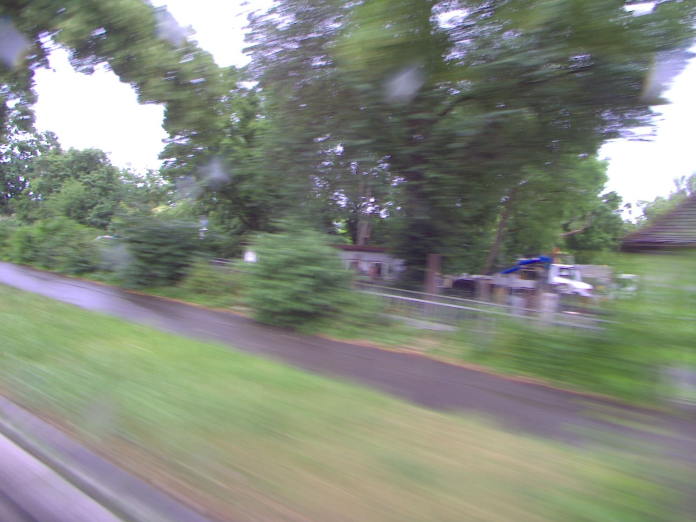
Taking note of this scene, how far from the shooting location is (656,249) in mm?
11704

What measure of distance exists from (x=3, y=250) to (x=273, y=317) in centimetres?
1262

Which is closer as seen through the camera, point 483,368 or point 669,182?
point 669,182

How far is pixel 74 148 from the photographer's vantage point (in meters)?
44.9

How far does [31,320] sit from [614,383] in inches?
310

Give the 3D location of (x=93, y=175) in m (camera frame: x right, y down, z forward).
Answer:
(-25.26, -8.13, 42.56)

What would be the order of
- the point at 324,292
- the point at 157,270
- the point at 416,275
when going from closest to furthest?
the point at 324,292 → the point at 157,270 → the point at 416,275

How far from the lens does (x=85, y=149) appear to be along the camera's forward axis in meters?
43.1

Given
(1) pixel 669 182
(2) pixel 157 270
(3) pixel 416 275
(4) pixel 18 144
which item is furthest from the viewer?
(4) pixel 18 144

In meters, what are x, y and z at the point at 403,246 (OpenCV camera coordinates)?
(2.18, -0.53, 16.94)

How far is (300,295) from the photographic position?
8165 millimetres

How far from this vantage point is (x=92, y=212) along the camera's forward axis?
120 ft

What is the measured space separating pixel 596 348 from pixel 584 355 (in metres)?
0.19

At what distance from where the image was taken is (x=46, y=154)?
49.4 m

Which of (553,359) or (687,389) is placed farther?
(553,359)

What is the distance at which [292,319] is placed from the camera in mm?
8074

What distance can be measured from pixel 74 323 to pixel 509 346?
6.37m

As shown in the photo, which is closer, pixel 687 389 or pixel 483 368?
pixel 687 389

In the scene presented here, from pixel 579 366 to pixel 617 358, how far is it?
0.48m

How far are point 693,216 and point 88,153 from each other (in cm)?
4786

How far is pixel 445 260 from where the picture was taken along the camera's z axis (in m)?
16.9

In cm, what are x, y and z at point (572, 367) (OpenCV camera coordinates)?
(324, 149, 619)

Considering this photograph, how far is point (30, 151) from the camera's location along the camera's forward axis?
53.9 meters
